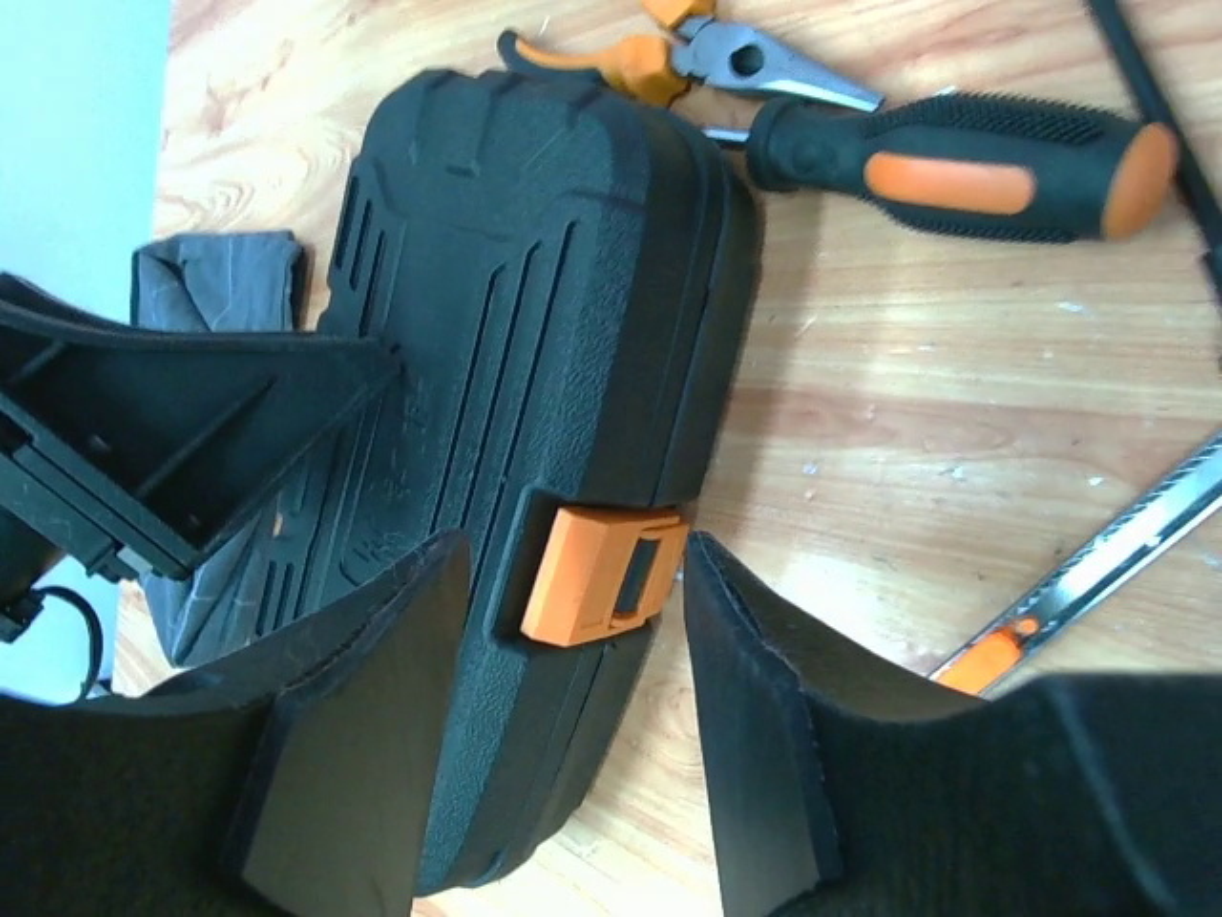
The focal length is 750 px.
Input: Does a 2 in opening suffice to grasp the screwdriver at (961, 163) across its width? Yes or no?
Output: Yes.
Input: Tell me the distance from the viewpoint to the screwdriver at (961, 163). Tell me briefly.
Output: The estimated depth of the screwdriver at (961, 163) from the camera is 6.2 in.
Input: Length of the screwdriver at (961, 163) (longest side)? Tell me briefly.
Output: The longest measurement of the screwdriver at (961, 163) is around 3.7 in.
